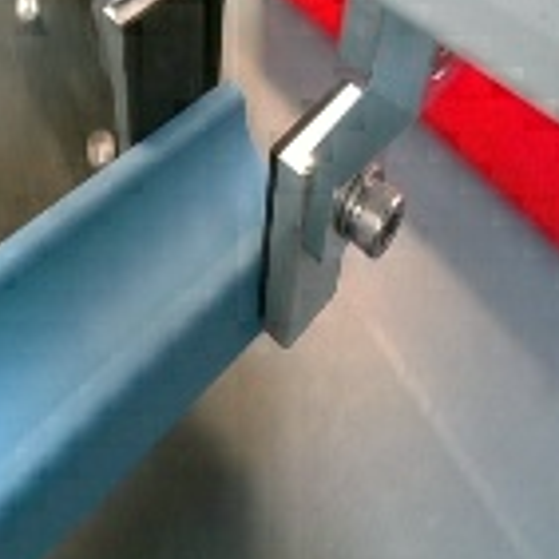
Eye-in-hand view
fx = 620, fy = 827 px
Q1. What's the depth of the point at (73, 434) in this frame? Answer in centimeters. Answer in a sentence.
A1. The estimated depth of the point at (73, 434) from the camera is 11.1 centimeters.

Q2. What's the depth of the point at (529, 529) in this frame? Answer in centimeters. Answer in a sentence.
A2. The estimated depth of the point at (529, 529) from the camera is 16.9 centimeters.

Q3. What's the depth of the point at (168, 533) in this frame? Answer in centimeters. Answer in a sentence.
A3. The estimated depth of the point at (168, 533) from the camera is 15.3 centimeters.

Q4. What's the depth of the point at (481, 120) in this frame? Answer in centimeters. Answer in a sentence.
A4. The estimated depth of the point at (481, 120) from the camera is 23.5 centimeters.

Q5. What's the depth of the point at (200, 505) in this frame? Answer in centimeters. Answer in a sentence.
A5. The estimated depth of the point at (200, 505) from the camera is 15.8 centimeters.

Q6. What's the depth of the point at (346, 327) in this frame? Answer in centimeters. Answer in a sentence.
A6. The estimated depth of the point at (346, 327) from the camera is 19.6 centimeters.

